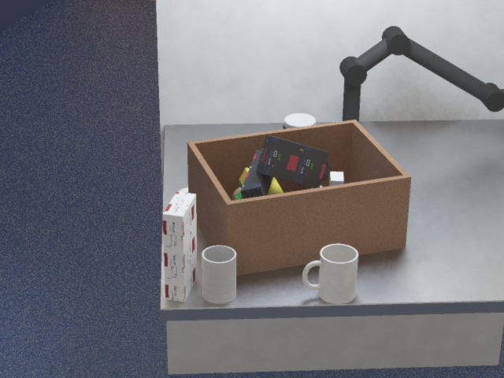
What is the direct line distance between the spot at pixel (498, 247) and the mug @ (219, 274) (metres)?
0.64 meters or so.
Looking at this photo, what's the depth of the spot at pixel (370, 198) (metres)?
I'd estimate 2.42 meters.
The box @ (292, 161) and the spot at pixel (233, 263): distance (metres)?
I get 0.28 meters.
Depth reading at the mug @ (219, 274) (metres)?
The depth is 2.28 meters.
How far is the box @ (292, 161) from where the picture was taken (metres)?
It's roughly 2.43 meters from the lens.
